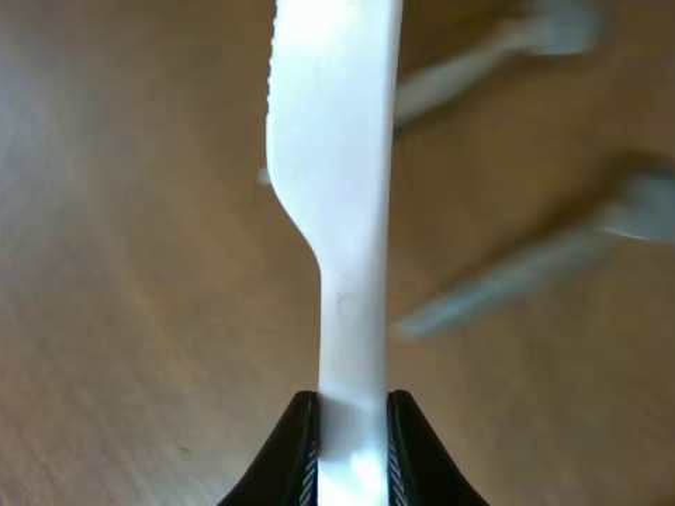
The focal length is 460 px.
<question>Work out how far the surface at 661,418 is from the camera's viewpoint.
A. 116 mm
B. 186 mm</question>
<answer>B</answer>
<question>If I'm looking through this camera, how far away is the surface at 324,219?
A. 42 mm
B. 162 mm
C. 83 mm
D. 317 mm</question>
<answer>C</answer>
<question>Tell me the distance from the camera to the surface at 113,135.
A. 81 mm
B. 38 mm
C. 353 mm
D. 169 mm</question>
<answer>D</answer>
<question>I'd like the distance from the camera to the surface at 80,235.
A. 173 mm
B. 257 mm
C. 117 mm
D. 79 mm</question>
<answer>A</answer>
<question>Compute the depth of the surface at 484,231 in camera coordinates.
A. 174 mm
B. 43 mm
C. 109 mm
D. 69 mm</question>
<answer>A</answer>
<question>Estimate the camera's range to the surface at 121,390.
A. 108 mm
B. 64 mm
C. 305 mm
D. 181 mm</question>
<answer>D</answer>
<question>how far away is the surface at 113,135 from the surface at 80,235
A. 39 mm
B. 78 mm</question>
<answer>A</answer>
